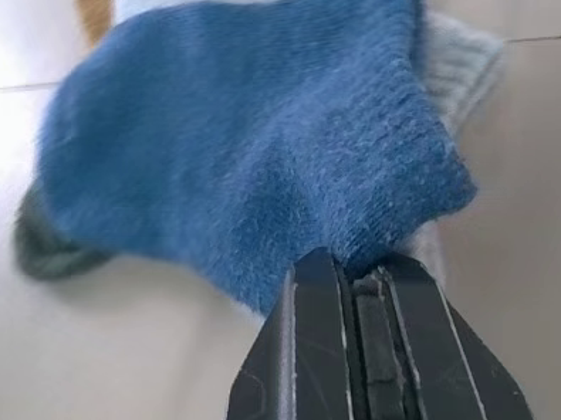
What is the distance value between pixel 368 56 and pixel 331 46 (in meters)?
0.020

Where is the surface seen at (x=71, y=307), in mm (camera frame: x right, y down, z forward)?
(-80, 37, 216)

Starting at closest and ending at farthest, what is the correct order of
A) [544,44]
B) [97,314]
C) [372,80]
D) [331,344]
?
1. [331,344]
2. [372,80]
3. [544,44]
4. [97,314]

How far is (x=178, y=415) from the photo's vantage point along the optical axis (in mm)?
169

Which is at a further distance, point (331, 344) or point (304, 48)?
point (304, 48)

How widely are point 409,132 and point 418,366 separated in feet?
0.141

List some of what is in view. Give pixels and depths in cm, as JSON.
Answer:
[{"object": "blue sock", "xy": [256, 135], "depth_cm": 13.7}]

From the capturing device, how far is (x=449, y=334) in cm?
6.8

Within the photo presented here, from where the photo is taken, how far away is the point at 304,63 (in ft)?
0.455

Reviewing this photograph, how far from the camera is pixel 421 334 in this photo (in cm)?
6.8

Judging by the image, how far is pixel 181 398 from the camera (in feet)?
0.563

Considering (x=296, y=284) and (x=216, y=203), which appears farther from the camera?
(x=216, y=203)

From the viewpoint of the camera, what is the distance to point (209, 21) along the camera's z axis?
0.529ft

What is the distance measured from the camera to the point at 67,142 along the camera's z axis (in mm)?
164

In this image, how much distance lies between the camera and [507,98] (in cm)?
14.7

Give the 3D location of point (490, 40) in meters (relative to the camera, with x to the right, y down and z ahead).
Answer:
(0.057, -0.046, 0.150)

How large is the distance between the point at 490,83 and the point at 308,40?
50mm

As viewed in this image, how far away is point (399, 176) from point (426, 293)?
0.071 ft
